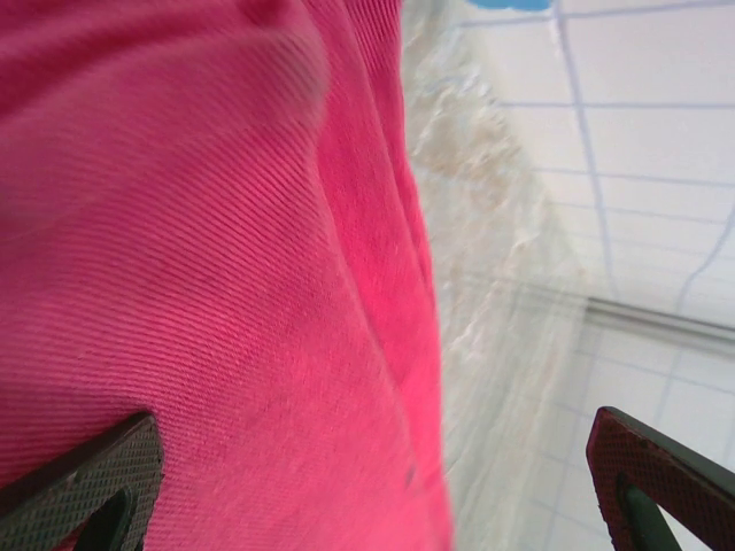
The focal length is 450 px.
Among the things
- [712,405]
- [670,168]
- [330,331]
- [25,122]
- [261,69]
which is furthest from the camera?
[712,405]

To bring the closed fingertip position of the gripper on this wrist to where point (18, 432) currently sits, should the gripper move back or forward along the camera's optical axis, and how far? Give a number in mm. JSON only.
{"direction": "back", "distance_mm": 22}

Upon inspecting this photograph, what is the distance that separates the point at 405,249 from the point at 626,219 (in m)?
0.264

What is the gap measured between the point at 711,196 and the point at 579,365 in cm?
46.5

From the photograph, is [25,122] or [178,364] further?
[178,364]

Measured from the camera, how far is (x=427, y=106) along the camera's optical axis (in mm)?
173

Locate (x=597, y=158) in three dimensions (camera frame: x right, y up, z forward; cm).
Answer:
(13.6, 7.1, 26.2)

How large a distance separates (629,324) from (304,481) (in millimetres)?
641

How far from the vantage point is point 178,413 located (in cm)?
9.6

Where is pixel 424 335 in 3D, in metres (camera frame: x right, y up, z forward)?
(0.023, -0.022, 0.176)

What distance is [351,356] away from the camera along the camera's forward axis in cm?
13.6

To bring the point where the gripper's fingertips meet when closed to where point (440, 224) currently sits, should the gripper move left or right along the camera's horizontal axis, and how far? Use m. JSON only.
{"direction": "right", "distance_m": 0.032}

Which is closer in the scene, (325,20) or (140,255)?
(140,255)

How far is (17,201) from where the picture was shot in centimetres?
6.9

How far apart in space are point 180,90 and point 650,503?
114mm

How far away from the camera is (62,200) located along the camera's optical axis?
0.073 m

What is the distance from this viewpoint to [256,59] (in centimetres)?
9.1

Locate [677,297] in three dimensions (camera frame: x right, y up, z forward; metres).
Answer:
(0.359, -0.021, 0.514)

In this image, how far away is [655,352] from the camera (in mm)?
631

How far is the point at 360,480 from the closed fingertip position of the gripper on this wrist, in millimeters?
71

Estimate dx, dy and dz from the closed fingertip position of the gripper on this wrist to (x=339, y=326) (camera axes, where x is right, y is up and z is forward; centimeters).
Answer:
(-0.9, 2.0, 3.3)

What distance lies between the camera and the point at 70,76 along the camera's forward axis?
7.1 centimetres

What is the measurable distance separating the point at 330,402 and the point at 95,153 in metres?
0.089

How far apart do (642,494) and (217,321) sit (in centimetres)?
8.9

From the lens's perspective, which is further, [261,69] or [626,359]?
[626,359]

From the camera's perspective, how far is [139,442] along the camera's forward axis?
87 mm

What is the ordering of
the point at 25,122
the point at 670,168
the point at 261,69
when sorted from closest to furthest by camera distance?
the point at 25,122
the point at 261,69
the point at 670,168
